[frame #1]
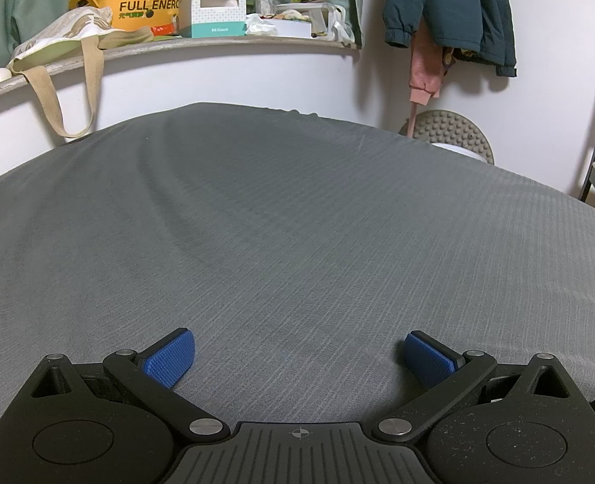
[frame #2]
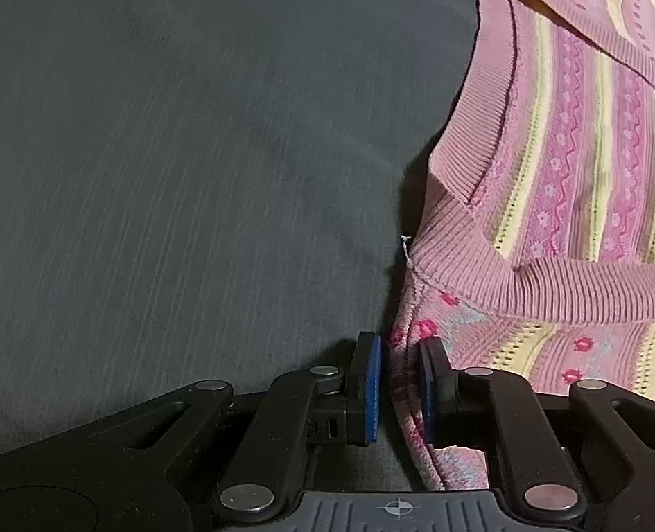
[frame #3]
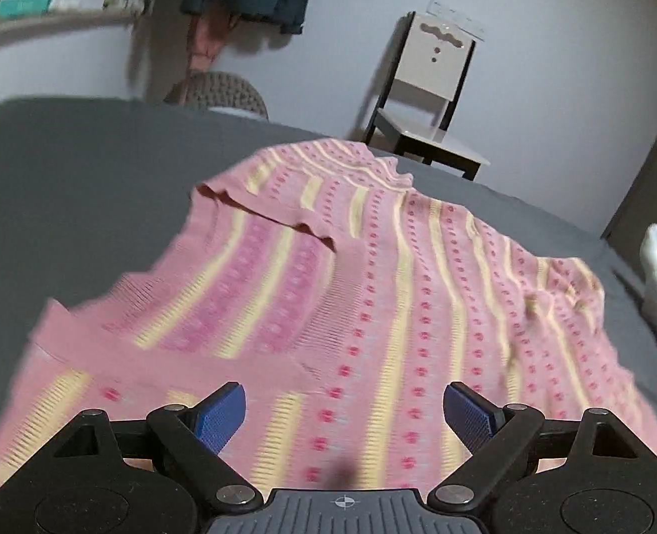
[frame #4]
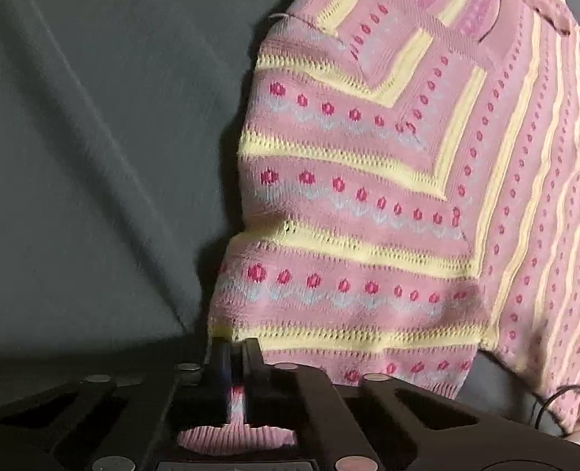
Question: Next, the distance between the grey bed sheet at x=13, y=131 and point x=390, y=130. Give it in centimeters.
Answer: approx 16.6 centimeters

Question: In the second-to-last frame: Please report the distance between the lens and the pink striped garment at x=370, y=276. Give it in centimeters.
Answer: Looks like 30.8 centimeters.

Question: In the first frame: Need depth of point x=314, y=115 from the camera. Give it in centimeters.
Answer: It's roughly 51.0 centimeters from the lens.

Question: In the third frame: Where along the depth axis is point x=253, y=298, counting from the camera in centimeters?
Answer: Roughly 24.6 centimeters.

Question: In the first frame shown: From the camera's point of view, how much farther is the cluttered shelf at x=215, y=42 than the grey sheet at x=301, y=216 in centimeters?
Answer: It's 38.7 centimeters deeper.

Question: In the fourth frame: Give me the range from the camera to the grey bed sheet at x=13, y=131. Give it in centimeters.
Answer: I'd estimate 11.7 centimeters.

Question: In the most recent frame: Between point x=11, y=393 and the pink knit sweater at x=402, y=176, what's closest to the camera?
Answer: Point x=11, y=393, I think.

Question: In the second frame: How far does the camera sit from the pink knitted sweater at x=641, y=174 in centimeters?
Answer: Approximately 23.1 centimeters.

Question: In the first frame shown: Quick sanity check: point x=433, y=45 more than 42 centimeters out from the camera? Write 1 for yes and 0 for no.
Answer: 1

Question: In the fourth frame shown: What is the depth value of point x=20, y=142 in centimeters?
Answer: Point x=20, y=142 sits about 11.9 centimeters away.

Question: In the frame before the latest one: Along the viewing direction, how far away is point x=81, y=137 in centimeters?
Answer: 36.1 centimeters or so.

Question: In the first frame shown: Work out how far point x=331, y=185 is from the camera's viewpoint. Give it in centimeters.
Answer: The camera is 30.2 centimeters from point x=331, y=185.

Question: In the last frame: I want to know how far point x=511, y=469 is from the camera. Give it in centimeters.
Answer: Maybe 5.5 centimeters.

